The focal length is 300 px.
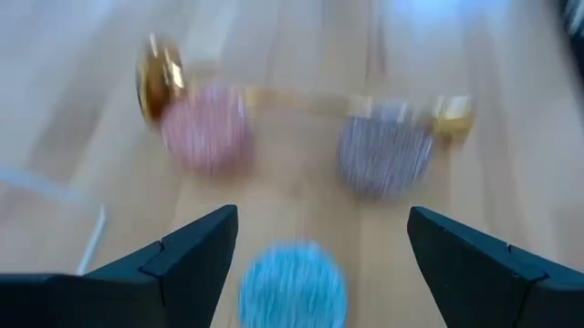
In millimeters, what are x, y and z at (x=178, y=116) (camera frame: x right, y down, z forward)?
(-84, -37, 213)

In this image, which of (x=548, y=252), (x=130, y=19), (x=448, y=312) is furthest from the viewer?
(x=130, y=19)

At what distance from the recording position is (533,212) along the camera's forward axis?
0.218 m

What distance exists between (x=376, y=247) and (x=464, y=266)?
0.456ft

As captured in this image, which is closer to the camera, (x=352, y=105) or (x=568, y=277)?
(x=568, y=277)

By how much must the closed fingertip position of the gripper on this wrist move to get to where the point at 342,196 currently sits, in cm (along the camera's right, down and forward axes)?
(2.7, 0.4, 11.7)

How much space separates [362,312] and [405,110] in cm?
14.3

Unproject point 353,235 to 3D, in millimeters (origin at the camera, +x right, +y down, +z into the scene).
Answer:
(43, 50, 215)

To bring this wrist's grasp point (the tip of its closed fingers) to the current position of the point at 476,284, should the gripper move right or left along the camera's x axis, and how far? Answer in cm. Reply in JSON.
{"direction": "right", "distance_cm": 3.5}

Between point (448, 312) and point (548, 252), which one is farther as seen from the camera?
point (548, 252)

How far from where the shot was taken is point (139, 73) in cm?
20.2

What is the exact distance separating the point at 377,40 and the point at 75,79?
0.296 meters

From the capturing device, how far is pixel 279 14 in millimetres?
309

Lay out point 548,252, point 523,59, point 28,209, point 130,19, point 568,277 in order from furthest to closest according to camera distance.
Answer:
point 130,19 > point 523,59 > point 28,209 > point 548,252 > point 568,277

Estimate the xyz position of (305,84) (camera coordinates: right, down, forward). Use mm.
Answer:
(10, -76, 271)

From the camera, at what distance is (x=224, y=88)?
0.272 metres

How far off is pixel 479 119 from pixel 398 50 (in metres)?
0.098

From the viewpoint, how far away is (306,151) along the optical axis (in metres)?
0.243

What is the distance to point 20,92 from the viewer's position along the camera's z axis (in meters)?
0.277

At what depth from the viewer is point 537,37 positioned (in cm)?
28.7

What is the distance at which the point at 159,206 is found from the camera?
0.228 metres

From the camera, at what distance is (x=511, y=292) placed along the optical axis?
62mm

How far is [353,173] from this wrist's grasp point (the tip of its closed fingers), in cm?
9.4

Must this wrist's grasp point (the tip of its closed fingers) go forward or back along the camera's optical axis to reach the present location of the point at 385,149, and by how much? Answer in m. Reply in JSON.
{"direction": "forward", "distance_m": 0.091}

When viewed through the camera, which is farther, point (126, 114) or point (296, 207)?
point (126, 114)

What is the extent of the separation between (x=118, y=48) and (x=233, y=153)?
19.2cm

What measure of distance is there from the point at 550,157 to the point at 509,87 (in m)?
0.070
